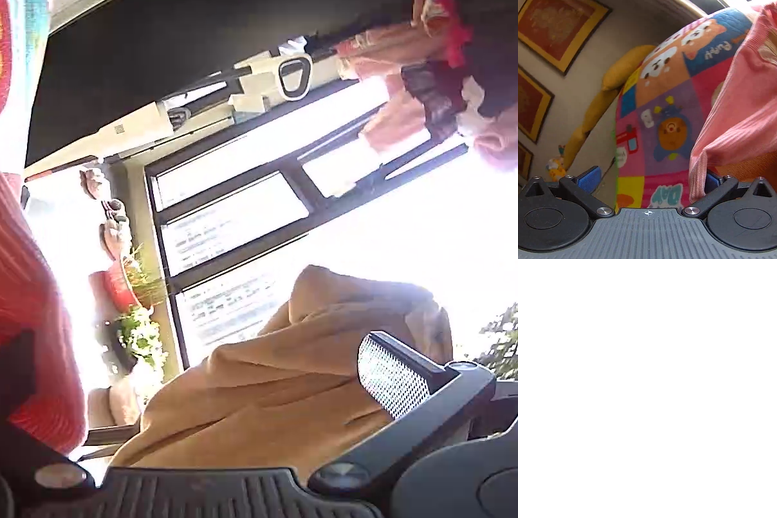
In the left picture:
Tell me the distance between the camera and the spot at pixel (453, 242). Report lengths in inches. Tell me briefly. Close to 88.1 inches.
Find the depth of the spot at pixel (476, 377). Report lengths in inches. Tell me briefly. 3.6 inches from the camera.
Estimate how far from the lens the spot at pixel (459, 402) is. Report lengths in inches. Tell me briefly. Its depth is about 3.2 inches.
If you measured straight from the spot at pixel (453, 242) to the spot at pixel (434, 515) with a ruler, what would you get? Report lengths in inches. Tell me briefly. About 93.9 inches apart.
Need depth of the spot at pixel (434, 515) from the camera. Report lengths in inches. Tell me briefly. Approximately 2.0 inches.
Say the depth of the spot at pixel (436, 382). Report lengths in inches. Tell me briefly. Approximately 3.9 inches.
The spot at pixel (458, 242) closer than the spot at pixel (15, 362)? Yes or no? no
